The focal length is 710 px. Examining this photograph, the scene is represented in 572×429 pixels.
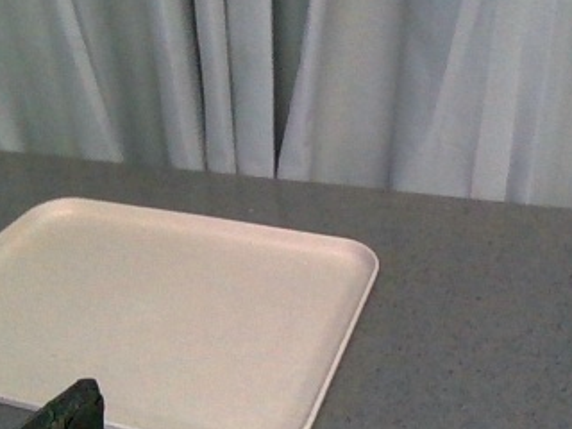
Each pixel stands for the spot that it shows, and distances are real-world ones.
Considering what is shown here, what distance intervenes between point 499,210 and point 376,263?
15.2cm

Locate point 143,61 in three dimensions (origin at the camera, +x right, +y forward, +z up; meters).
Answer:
(-0.131, 0.678, 0.141)

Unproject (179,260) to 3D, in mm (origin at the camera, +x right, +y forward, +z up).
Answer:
(-85, 579, -37)

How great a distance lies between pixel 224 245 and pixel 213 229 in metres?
0.022

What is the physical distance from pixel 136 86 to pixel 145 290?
239mm

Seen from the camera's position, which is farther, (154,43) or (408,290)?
(154,43)

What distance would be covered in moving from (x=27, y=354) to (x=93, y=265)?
10.8 centimetres

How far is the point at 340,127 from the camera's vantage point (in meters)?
0.650

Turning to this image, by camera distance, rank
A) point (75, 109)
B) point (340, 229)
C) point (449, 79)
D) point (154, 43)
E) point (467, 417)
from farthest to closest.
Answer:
1. point (75, 109)
2. point (154, 43)
3. point (340, 229)
4. point (449, 79)
5. point (467, 417)

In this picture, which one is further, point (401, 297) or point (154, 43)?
point (154, 43)

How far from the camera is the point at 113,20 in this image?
2.209 feet

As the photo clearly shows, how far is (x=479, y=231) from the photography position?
1.952 feet

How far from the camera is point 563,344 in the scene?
46.0 centimetres

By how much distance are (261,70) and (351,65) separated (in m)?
0.077

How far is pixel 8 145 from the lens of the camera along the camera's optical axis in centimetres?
76.9

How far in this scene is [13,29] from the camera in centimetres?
71.0

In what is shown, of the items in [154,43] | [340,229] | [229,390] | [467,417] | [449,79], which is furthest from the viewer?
[154,43]

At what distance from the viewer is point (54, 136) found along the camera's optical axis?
758 millimetres

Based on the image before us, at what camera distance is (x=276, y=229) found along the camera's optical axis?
59.6 cm

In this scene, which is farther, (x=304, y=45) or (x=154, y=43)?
(x=154, y=43)

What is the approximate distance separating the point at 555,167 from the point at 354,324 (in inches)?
9.90

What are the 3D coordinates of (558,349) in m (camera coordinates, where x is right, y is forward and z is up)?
(0.180, 0.455, -0.089)

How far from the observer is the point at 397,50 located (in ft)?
1.932
